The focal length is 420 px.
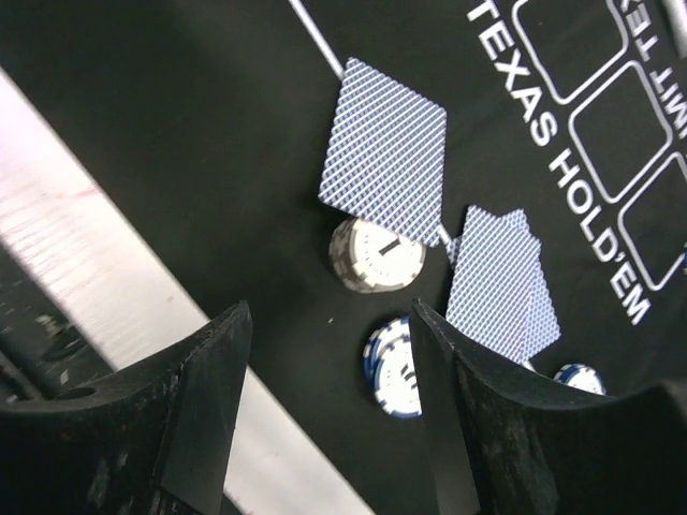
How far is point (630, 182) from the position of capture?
29.9cm

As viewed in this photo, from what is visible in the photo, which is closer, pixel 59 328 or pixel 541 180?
pixel 59 328

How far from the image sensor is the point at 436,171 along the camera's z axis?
0.217m

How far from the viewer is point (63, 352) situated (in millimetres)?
163

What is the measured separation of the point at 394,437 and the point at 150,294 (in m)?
0.139

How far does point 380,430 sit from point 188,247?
131mm

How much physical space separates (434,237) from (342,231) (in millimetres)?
44

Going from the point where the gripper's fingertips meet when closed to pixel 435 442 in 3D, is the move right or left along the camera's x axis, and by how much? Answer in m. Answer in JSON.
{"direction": "right", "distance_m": 0.029}

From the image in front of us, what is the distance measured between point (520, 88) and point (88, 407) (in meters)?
0.275

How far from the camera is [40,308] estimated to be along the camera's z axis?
0.161 m

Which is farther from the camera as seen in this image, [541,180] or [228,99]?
[541,180]

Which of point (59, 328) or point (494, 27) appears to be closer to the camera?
point (59, 328)

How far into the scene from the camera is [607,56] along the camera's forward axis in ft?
0.958

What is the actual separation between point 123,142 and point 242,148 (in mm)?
48

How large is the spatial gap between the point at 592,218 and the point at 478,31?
0.143 metres

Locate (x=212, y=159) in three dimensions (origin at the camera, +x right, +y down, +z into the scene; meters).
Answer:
(-0.059, -0.044, 0.185)

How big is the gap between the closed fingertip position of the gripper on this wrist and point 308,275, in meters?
0.055

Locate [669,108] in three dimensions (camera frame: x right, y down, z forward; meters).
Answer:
(0.248, -0.116, 0.320)

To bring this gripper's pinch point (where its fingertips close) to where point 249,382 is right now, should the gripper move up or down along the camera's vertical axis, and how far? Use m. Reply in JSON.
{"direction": "down", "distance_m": 0.036}

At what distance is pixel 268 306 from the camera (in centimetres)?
19.4

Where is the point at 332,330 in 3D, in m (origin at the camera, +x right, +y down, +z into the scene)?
(-0.007, 0.035, 0.206)

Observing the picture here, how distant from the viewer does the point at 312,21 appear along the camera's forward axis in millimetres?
205

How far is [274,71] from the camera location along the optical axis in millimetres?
197

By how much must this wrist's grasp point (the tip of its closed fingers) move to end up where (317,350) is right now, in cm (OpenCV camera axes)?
(-0.8, 2.4, 5.3)

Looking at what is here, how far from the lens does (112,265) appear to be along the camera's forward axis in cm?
16.9

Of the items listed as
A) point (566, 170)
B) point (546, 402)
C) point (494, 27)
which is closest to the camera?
point (546, 402)

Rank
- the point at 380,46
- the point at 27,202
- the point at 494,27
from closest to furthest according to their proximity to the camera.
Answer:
1. the point at 27,202
2. the point at 380,46
3. the point at 494,27
